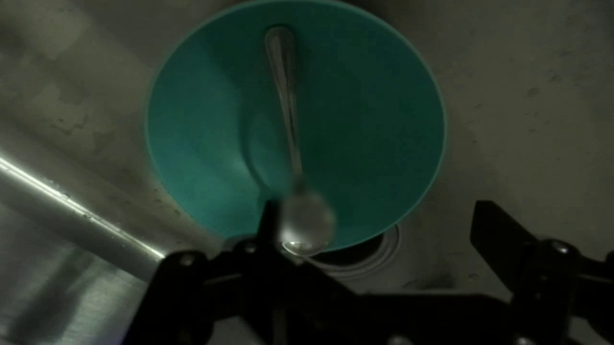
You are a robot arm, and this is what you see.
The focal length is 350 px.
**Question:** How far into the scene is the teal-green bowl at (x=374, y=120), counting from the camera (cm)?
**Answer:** 23.9cm

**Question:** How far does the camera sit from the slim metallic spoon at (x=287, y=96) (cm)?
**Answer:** 22.9cm

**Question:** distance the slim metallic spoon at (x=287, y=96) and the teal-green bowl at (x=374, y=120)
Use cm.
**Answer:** 6.1cm

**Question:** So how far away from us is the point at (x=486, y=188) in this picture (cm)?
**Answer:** 30.0cm

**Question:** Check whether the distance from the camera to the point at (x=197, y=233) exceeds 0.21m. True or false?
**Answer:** true

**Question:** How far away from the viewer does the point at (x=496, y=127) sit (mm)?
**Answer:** 266mm

